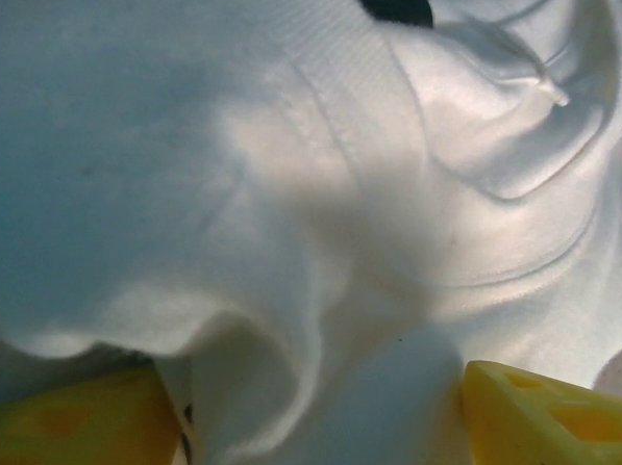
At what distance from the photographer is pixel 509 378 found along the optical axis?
79mm

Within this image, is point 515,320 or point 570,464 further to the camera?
point 515,320

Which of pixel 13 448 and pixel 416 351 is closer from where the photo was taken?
pixel 13 448

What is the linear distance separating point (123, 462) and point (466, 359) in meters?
0.073

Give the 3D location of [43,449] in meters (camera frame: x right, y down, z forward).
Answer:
(-0.039, 0.032, 0.059)

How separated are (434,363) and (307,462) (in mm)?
35

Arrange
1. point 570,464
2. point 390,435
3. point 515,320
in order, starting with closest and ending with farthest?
point 570,464
point 390,435
point 515,320

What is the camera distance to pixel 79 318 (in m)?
0.058

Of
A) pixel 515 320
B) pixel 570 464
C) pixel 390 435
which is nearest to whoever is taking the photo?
pixel 570 464

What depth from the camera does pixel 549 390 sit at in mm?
73

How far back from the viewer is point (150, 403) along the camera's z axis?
0.247 feet

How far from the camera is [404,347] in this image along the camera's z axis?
0.089m

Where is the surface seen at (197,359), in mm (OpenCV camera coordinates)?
(-20, 22, 70)

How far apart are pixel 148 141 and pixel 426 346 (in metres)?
0.071

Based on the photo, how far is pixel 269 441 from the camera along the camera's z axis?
69mm

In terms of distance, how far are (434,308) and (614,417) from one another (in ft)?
0.127

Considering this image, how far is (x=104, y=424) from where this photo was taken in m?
0.065

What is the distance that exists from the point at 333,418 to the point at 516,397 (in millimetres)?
34

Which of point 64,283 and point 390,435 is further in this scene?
point 390,435

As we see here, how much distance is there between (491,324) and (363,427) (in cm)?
4.5

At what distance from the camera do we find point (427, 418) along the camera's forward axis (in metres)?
0.086

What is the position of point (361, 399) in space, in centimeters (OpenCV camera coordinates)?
(1.0, 3.4, 8.1)

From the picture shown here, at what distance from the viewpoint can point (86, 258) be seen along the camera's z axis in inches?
2.33
